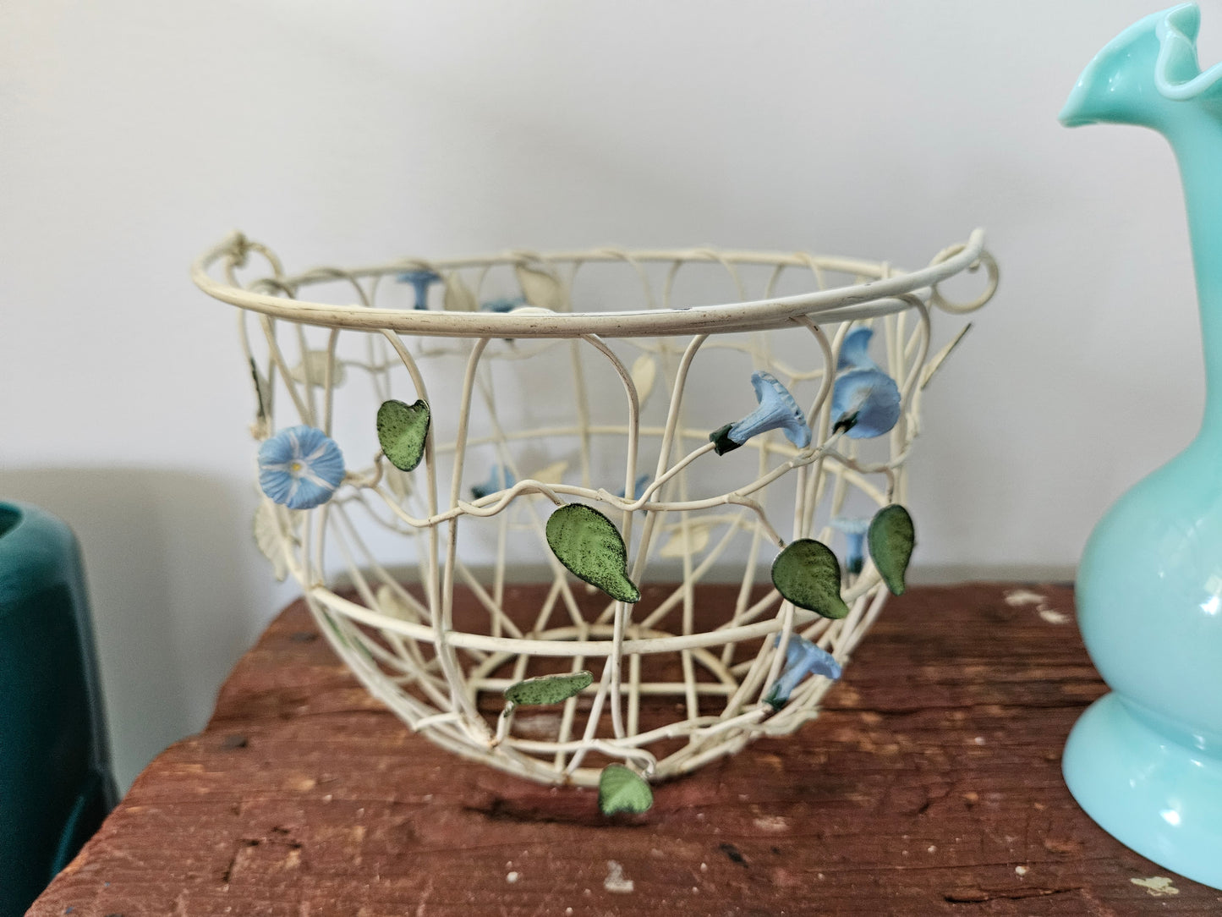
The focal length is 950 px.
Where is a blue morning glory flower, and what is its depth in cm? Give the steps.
Location: (863, 390)
Opposite edges: (854, 328), (868, 438)
Apparent size = √((868 − 854)² + (438 − 328)²) = 111 px
True size ≈ 3.7 cm
Distance from the camera = focal length × true size / apparent size = 950 × 3.7 / 111 = 31.7 cm
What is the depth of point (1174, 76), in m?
0.321
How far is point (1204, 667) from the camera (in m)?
0.338
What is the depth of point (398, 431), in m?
0.298
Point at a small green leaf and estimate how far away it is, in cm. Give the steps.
Location: (592, 549)
Opposite edges: (557, 510), (636, 601)
Apparent size = √((636 − 557)² + (601 − 510)²) = 121 px
True size ≈ 3.7 cm
Distance from the camera = focal length × true size / apparent size = 950 × 3.7 / 121 = 29.0 cm
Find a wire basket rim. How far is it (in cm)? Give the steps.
Location: (600, 321)
Opposite edges: (203, 290), (991, 290)
Apparent size = 991 − 203 = 788 px
True size ≈ 23.2 cm
Distance from the camera = focal length × true size / apparent size = 950 × 23.2 / 788 = 28.0 cm
